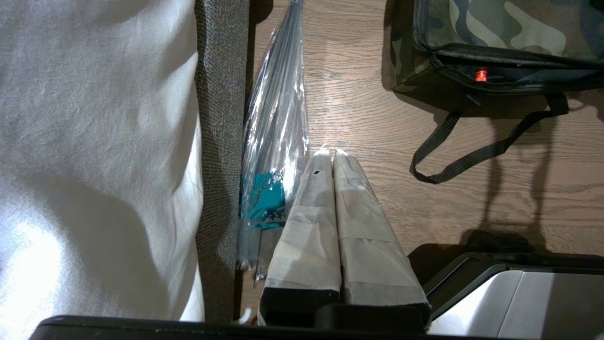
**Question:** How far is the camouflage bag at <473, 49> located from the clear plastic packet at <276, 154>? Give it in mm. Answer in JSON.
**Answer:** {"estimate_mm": 348}

